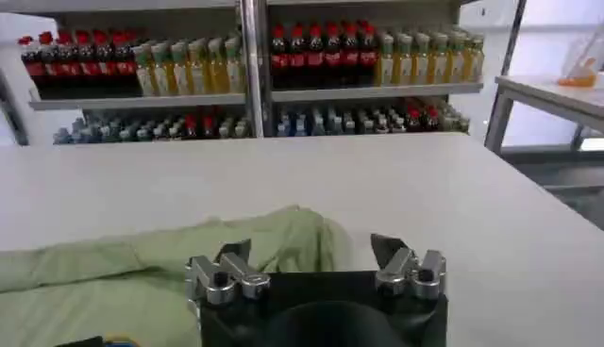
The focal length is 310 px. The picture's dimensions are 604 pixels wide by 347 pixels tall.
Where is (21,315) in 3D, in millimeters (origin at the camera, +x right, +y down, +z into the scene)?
(-250, 119, 272)

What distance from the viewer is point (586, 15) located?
5.933ft

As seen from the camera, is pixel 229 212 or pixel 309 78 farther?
pixel 309 78

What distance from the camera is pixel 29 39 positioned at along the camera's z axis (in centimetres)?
122.3

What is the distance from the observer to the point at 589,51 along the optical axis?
37.73 inches

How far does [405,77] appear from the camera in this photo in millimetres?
1303

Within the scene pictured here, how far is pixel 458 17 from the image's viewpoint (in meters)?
1.526

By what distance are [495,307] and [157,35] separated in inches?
66.01

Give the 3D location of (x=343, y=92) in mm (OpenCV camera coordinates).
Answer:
(159, -361, 1302)

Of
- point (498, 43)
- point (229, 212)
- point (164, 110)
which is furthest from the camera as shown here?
point (498, 43)

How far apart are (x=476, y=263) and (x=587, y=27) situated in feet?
7.717

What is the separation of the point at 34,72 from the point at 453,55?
1.692 metres

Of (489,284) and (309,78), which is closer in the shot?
(489,284)

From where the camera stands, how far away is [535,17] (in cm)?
179.4

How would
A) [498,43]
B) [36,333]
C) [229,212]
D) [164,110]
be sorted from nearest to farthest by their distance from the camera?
[36,333] → [229,212] → [164,110] → [498,43]

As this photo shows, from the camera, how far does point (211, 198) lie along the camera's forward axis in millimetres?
438

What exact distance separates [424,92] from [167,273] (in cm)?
127.5

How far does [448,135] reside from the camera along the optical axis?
635mm

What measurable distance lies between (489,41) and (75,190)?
6.592 feet

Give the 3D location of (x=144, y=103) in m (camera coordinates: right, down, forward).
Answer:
(-0.666, -0.315, 1.283)

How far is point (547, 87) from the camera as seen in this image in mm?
995

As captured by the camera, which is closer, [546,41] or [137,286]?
[137,286]

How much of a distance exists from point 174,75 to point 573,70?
4.718 ft
